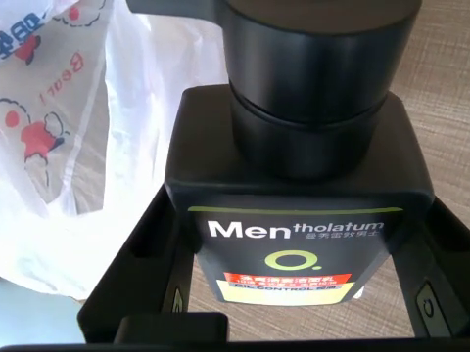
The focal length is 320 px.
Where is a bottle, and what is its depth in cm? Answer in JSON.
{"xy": [297, 182], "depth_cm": 7.9}
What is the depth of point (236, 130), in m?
0.080
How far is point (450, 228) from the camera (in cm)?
9.1
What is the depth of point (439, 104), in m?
0.229
